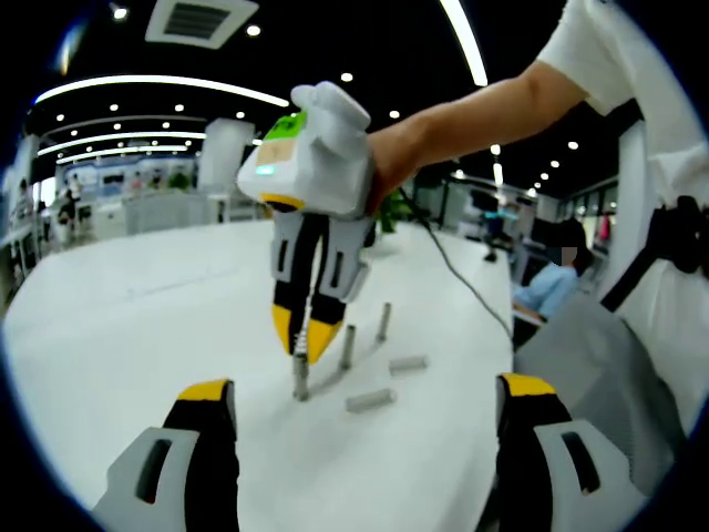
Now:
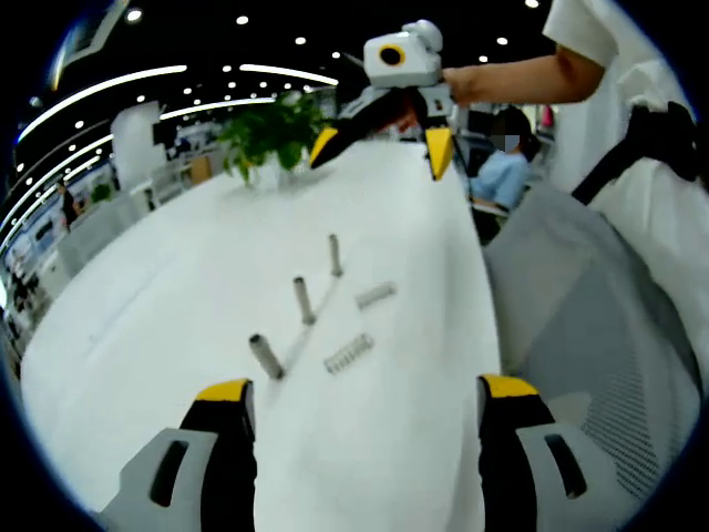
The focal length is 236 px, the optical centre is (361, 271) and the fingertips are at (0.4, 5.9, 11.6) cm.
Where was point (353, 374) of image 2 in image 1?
[370, 419]
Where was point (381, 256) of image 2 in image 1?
[424, 335]
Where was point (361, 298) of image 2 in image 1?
[396, 363]
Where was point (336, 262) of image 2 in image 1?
[383, 327]
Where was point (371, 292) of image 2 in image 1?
[406, 359]
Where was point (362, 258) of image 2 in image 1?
[407, 332]
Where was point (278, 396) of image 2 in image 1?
[296, 413]
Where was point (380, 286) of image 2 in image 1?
[415, 356]
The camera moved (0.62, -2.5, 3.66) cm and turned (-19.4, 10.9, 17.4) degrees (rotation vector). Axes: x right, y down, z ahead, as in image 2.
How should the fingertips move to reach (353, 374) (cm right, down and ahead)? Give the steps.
In image 1: (370, 419)
Lens distortion: too large to triangulate
Depth: about 20.1 cm
Right of the camera: about -0.8 cm
Down from the camera: about 9.3 cm
From the fingertips = (right, down, depth) - fingertips = (-0.8, 9.3, 20.1) - (0.4, 5.9, 11.6) = (-1.2, 3.4, 8.5) cm
Between the fingers? no
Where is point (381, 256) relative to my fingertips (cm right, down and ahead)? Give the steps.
In image 1: (424, 335)
Lens distortion: too large to triangulate
Depth: about 35.1 cm
Right of the camera = (x - centre x) * depth / focal length = (381 - 361) * 35.1 / 236 = 3.0 cm
Down from the camera = (y - centre y) * depth / focal length = (256 - 271) * 35.1 / 236 = -2.2 cm
From the fingertips = (right, down, depth) - fingertips = (3.0, -2.2, 35.1) - (0.4, 5.9, 11.6) = (2.6, -8.1, 23.5) cm
Between the fingers? no
